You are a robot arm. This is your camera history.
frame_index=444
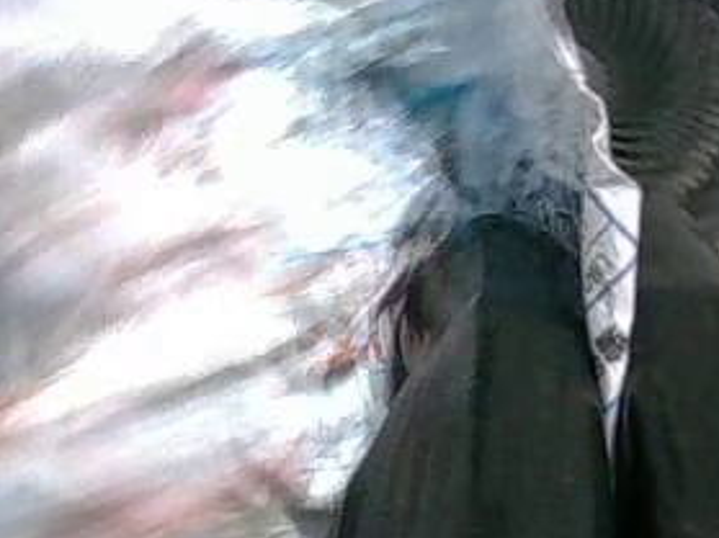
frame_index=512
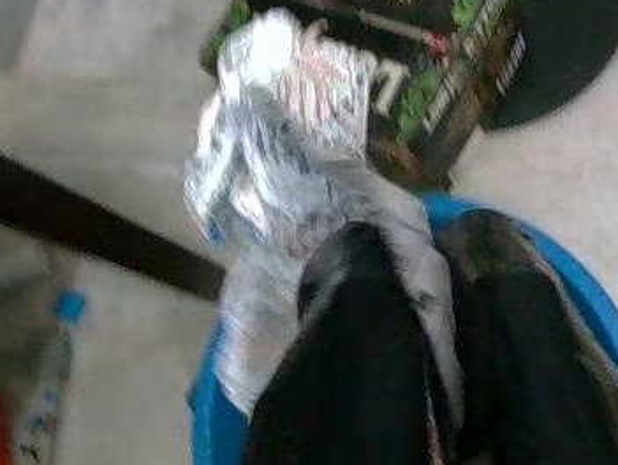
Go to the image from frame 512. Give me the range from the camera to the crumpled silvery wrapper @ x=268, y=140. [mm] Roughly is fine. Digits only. 113
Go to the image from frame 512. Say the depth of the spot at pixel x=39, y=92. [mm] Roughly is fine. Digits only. 846
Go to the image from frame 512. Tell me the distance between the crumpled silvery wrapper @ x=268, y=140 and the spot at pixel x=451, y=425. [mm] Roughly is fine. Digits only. 61
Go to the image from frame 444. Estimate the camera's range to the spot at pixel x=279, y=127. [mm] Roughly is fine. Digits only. 115
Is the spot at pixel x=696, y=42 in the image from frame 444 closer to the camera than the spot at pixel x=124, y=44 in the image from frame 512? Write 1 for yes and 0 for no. 1
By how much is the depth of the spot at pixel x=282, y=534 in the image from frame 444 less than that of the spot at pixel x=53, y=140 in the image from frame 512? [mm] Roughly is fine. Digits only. 744
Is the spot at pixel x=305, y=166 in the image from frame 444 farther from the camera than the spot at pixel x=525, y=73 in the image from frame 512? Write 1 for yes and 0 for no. 0
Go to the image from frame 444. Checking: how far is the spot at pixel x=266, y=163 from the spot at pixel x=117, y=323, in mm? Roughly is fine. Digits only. 22
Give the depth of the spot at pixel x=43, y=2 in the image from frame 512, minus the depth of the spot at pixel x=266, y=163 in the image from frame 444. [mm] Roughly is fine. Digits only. 758
